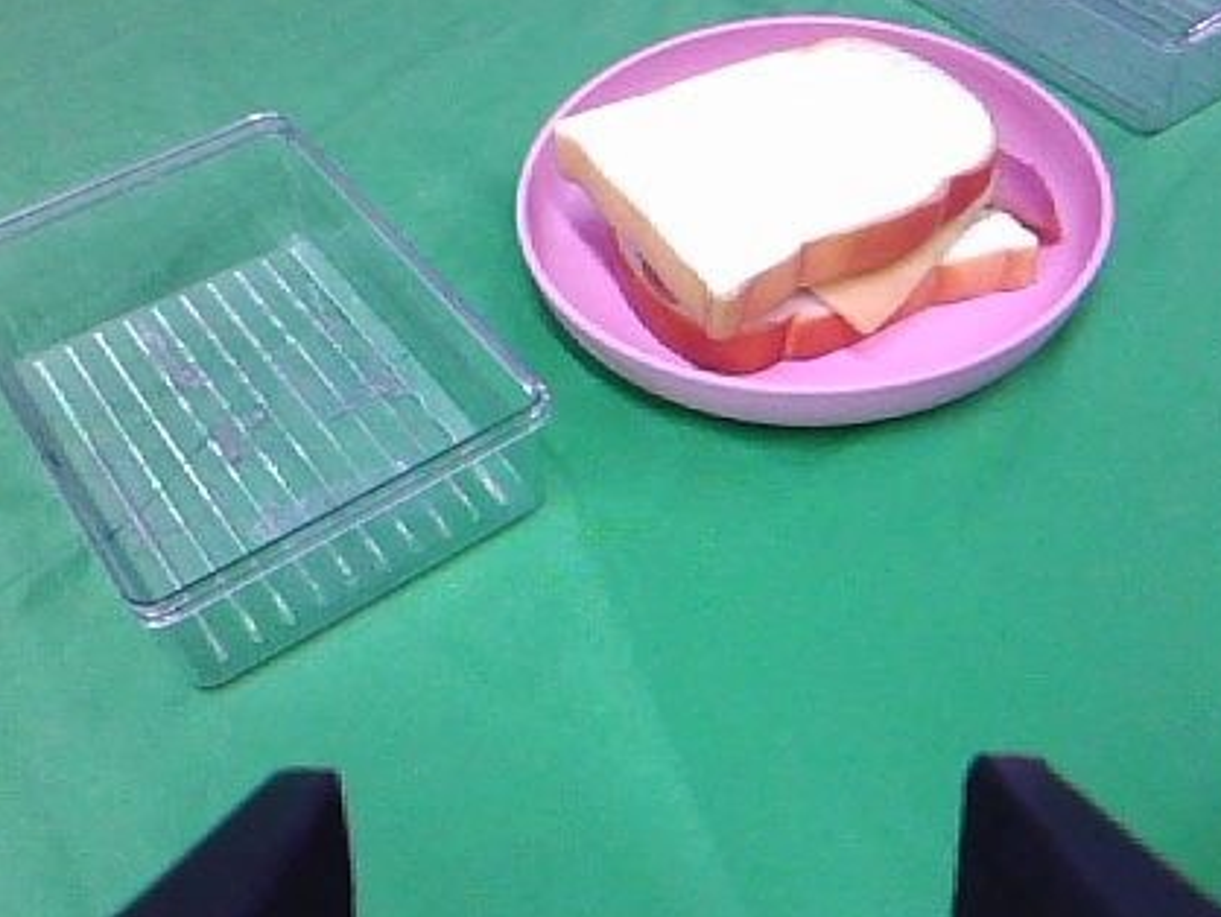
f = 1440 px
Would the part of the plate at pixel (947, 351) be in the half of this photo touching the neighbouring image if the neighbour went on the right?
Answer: yes
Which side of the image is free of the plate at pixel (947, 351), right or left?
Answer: left
